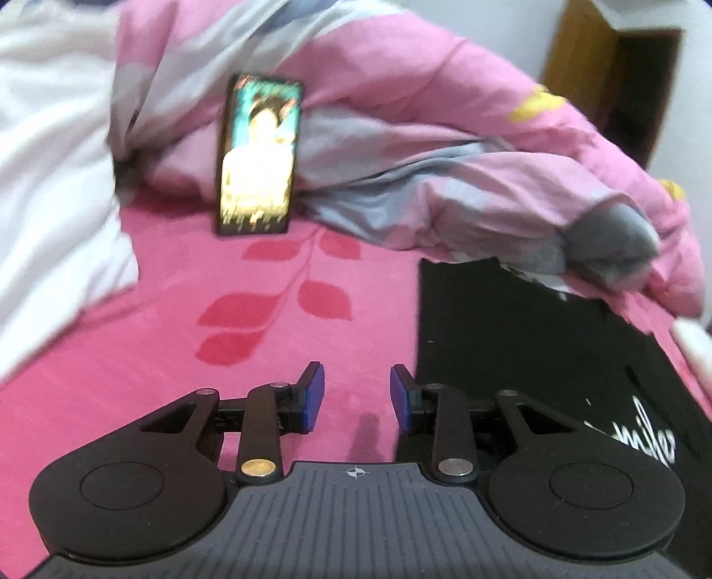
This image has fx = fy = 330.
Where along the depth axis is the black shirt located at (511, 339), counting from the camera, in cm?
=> ~25.4 cm.
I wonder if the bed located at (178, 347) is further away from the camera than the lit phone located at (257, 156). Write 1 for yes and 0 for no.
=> 0
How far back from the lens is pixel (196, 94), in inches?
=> ~9.1 in.
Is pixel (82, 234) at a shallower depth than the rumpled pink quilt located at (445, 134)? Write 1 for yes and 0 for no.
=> 1
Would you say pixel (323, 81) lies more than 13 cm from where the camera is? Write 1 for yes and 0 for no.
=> 1
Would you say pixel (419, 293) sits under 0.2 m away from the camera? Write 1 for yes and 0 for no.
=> 0
